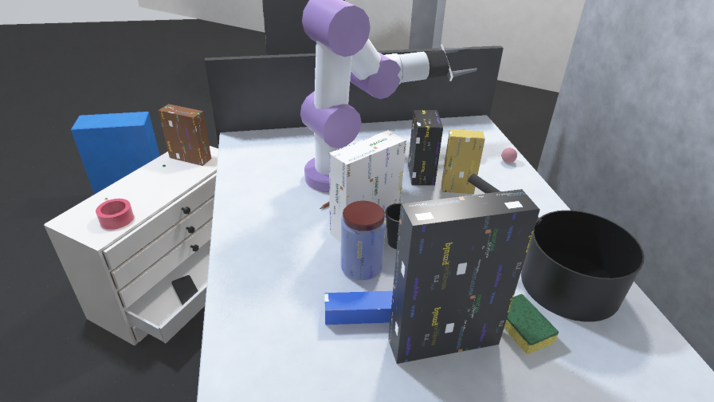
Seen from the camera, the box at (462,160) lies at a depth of 119.5 cm.
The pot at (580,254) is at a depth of 105.6 cm.
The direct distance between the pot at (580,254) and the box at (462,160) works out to 34.0 cm.
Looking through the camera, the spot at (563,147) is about 164.8 cm away.
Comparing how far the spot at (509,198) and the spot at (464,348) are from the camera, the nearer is the spot at (509,198).
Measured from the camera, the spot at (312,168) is 126.6 cm away.
